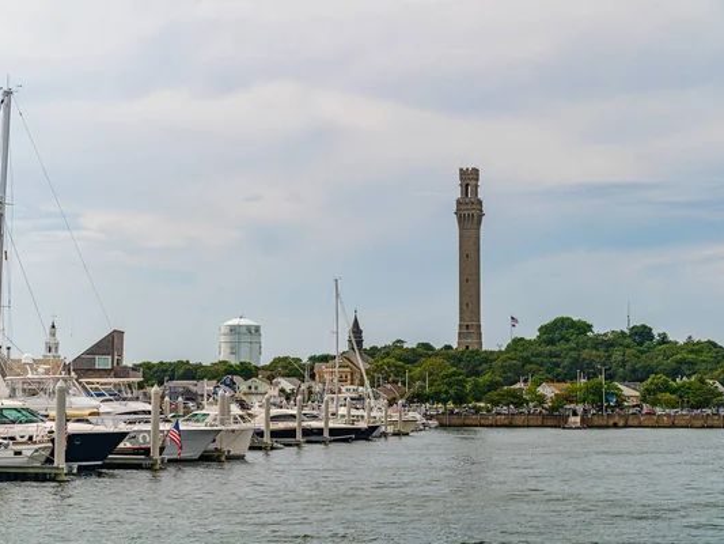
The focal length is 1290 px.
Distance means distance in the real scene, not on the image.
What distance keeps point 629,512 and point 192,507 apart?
62.4 feet

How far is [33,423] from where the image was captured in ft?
216

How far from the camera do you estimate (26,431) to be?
212ft

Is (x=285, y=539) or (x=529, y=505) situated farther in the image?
(x=529, y=505)

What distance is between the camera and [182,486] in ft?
211

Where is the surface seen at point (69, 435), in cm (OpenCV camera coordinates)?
(-1491, 835, 6573)

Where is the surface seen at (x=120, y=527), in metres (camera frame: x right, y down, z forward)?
(-9.28, 9.77, 49.42)

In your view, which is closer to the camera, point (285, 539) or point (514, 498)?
point (285, 539)

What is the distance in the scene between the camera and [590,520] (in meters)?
53.0

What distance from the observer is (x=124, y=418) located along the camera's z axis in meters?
74.9

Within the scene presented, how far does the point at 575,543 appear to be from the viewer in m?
46.4

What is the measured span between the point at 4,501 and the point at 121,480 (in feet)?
34.5

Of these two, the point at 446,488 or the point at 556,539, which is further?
the point at 446,488

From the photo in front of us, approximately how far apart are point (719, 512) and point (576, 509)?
20.1 feet

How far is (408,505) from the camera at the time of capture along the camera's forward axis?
58535mm

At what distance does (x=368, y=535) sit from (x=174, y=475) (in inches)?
953

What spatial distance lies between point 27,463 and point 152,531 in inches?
639

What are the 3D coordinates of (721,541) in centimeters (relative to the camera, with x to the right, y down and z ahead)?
(1307, 979, 4680)

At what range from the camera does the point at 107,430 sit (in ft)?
221

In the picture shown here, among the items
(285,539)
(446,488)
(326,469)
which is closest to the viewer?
(285,539)

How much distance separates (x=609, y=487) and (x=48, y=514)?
1207 inches

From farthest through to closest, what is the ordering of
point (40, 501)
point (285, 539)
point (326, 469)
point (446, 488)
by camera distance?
point (326, 469) > point (446, 488) > point (40, 501) > point (285, 539)

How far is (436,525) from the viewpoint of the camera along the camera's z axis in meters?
51.3
